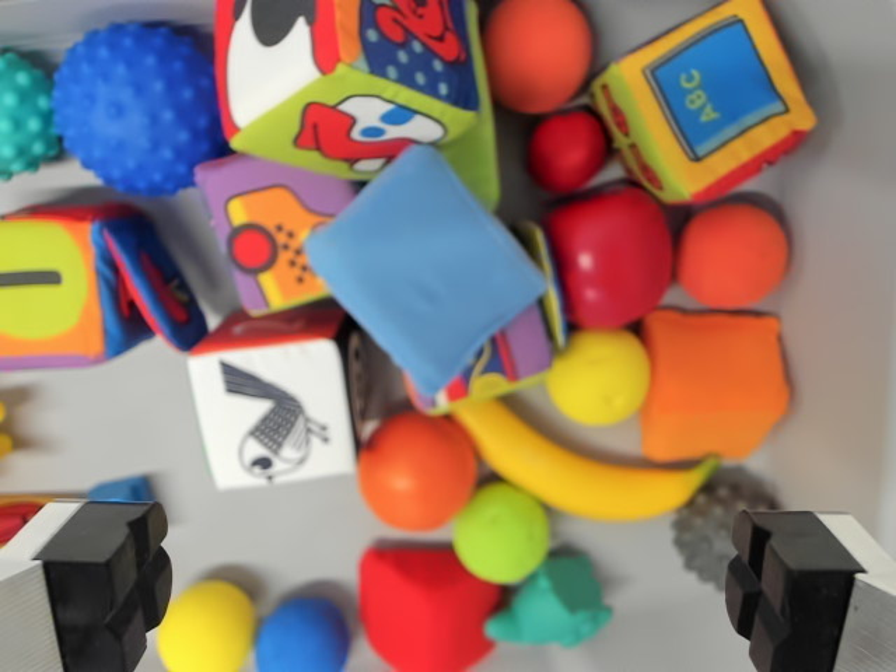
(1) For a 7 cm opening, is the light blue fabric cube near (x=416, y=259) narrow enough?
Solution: Nope
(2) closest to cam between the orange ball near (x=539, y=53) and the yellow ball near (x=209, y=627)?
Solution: orange ball
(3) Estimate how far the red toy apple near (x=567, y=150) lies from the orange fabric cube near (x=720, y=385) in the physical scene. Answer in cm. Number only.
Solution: 16.3
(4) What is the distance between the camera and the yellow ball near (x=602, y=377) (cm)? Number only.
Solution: 40.1
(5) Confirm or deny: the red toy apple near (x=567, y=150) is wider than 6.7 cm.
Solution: Nope
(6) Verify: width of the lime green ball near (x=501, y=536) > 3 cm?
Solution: Yep
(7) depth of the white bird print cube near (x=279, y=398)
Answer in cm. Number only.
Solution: 37.7
